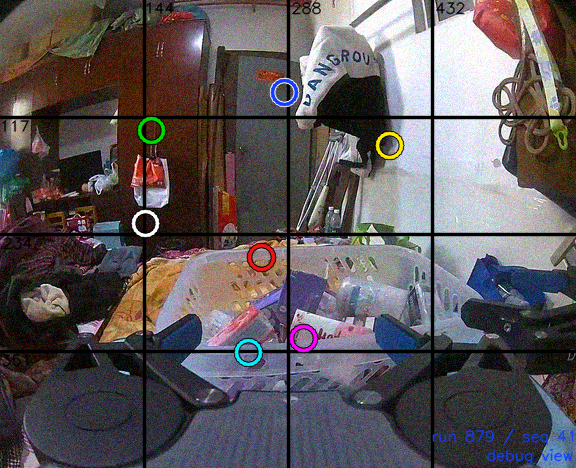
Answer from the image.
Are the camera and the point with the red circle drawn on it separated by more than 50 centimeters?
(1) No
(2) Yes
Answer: 1
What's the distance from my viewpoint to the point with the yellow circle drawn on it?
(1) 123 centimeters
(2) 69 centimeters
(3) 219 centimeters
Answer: 1
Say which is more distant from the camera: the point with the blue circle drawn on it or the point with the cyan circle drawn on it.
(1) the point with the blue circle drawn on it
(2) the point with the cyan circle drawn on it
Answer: 1
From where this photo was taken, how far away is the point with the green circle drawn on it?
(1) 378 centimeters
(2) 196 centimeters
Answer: 2
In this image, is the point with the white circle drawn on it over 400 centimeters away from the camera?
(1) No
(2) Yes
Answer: 1
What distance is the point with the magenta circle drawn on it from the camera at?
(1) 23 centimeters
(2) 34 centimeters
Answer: 1
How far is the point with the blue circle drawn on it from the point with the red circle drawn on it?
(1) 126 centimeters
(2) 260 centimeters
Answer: 2
